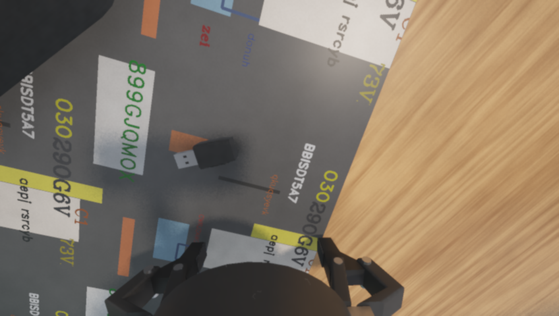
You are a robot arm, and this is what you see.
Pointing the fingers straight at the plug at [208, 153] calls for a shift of 2.6 centimetres to the left and 6.3 centimetres up.
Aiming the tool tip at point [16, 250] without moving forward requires 15.9 centimetres to the left and 0.4 centimetres down.
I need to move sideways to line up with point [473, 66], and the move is 11.9 centimetres to the right.
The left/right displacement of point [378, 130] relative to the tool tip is 7.0 centimetres to the right.
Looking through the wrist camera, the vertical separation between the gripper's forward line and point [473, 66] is 10.8 centimetres up.
